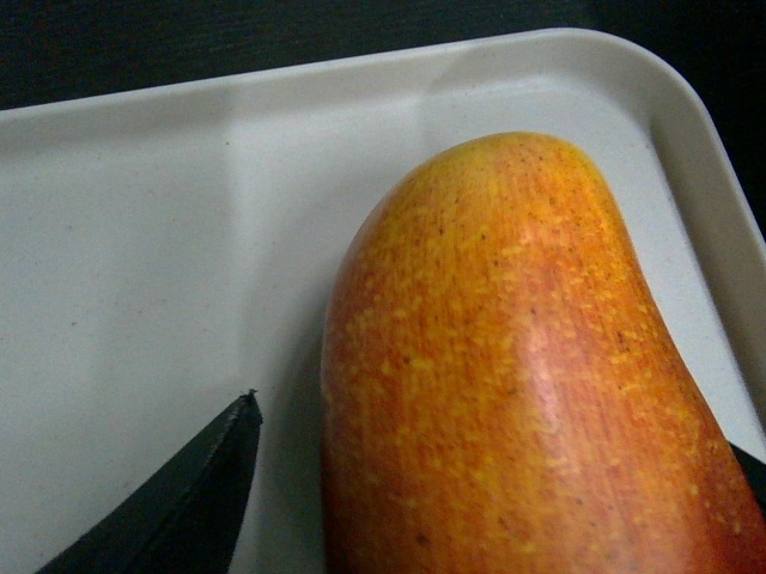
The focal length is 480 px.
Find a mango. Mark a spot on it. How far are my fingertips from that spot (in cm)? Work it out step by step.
Where the fingertips would meet: pixel (437, 406), depth ≈ 10.0 cm
Mango: pixel (520, 425), depth ≈ 5.6 cm
Ahead = object depth − fingertip depth = 5.6 − 10.0 = -4.4 cm
Right of the fingertips ≈ 0.6 cm
Down from the fingertips ≈ -0.8 cm
Distance = √(ahead² + right² + down²) = √((-4.4)² + 0.6² + (-0.8)²) = 4.5 cm
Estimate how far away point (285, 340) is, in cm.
11.0
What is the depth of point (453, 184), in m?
0.069
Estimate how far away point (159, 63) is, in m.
0.127
